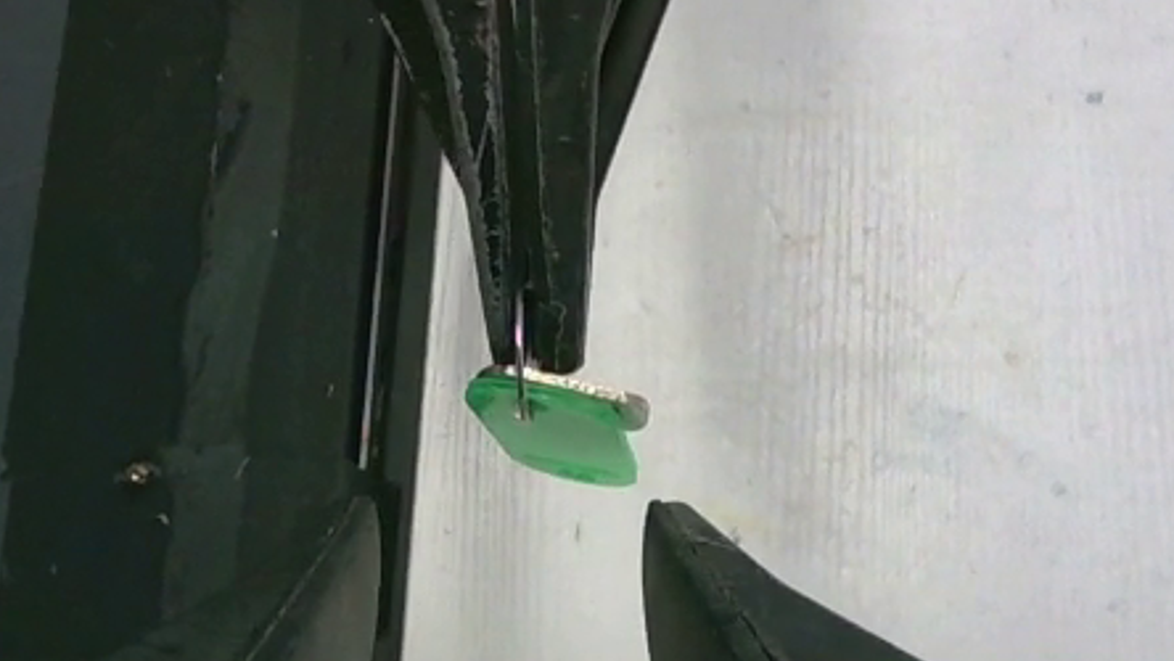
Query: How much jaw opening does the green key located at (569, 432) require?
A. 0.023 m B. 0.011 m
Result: A
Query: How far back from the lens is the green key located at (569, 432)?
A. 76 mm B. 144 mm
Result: B
